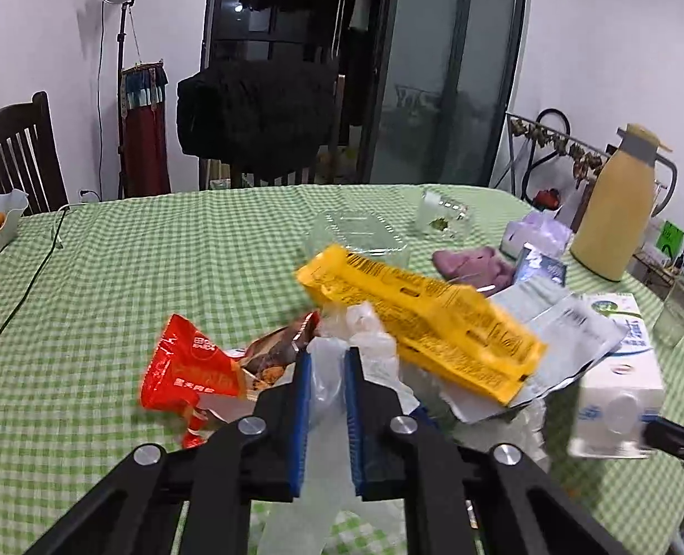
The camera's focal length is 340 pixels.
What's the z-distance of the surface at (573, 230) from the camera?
208.5cm.
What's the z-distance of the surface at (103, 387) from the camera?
22.5cm.
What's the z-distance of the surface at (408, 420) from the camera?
7.9cm.
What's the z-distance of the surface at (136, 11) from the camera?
99.3cm.
